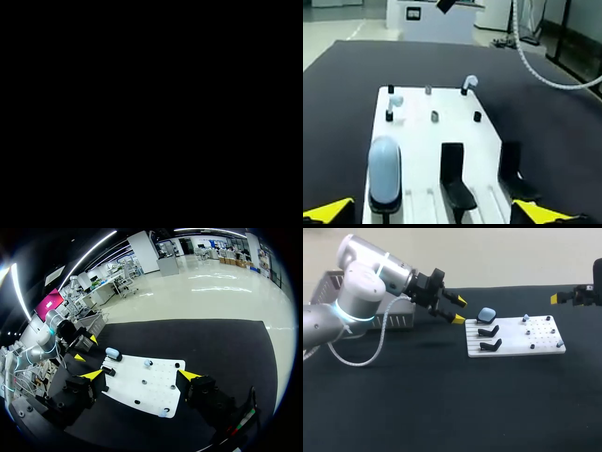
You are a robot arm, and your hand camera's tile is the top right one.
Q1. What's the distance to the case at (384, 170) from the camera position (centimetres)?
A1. 16.4 centimetres

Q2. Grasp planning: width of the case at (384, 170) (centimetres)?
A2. 2.4 centimetres

